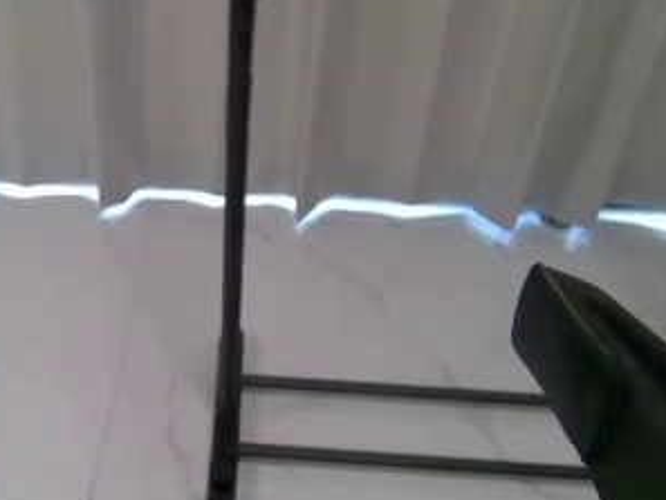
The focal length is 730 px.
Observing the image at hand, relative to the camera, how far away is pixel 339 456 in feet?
3.283

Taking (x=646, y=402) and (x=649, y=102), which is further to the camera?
(x=649, y=102)

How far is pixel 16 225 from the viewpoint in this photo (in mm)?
1365

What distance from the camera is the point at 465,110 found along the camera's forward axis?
149.2 cm

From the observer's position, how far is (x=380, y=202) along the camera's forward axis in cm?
157.2

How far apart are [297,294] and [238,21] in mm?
680

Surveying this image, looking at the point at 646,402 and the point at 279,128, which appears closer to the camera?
the point at 646,402

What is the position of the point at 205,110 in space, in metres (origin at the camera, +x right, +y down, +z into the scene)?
(-0.248, -0.270, 1.428)

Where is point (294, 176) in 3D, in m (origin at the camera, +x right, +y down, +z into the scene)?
(-0.079, -0.148, 1.506)

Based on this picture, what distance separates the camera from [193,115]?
1430mm

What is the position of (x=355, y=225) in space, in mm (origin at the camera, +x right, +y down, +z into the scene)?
(41, -48, 1524)

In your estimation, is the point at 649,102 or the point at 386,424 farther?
the point at 649,102

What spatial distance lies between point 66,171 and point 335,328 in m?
0.656

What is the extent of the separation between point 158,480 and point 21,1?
2.965ft

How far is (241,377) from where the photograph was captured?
1.087 metres

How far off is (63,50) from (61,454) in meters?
0.779

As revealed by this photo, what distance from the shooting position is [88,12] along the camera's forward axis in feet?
4.174

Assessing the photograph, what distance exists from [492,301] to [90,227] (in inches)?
30.08

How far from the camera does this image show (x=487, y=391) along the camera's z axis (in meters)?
1.177

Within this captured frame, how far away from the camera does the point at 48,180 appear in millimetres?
1459

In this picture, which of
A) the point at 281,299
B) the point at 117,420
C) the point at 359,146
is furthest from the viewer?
the point at 359,146

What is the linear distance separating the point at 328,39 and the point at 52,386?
0.782m

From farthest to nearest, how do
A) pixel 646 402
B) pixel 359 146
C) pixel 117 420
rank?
pixel 359 146 → pixel 117 420 → pixel 646 402
